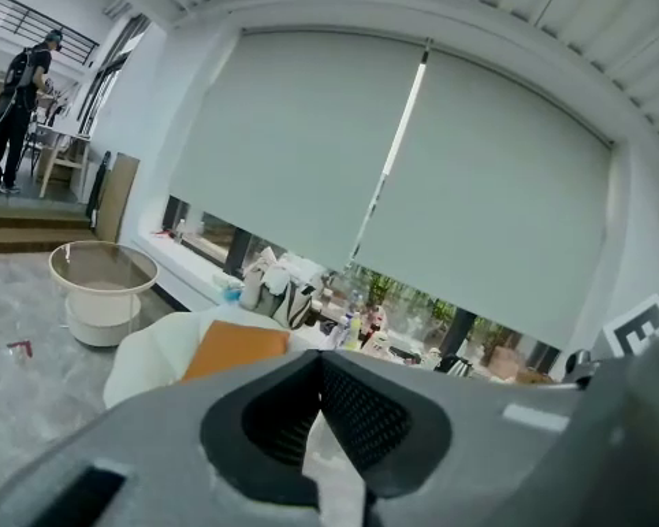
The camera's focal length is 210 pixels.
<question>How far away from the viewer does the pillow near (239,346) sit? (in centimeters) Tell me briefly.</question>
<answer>I'd estimate 83 cm.</answer>
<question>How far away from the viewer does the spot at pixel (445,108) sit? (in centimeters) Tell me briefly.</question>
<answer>I'd estimate 105 cm.</answer>
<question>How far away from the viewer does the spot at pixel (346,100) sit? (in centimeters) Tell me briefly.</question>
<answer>I'd estimate 117 cm.</answer>
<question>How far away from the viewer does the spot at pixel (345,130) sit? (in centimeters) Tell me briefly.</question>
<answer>I'd estimate 119 cm.</answer>
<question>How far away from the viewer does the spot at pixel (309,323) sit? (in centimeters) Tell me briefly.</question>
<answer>I'd estimate 132 cm.</answer>
